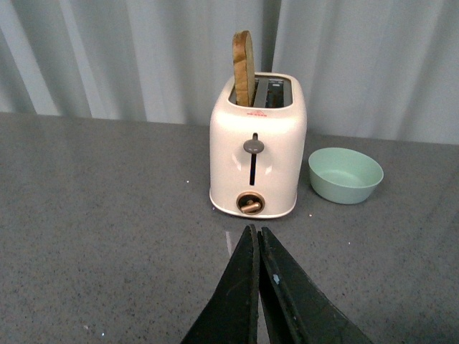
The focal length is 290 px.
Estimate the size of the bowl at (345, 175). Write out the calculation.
Real span ~ 11.6 cm
Opposite edges: (310, 175), (383, 175)
Span in pixels = 383 - 310 = 73 px
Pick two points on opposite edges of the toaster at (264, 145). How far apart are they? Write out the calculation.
Real span ~ 12.3 cm
Opposite edges: (209, 141), (303, 148)
Span in pixels = sqrt((303 - 209)**2 + (148 - 141)**2) = 94 px
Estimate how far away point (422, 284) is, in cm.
33.6
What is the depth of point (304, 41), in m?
0.555
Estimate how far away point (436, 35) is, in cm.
53.5
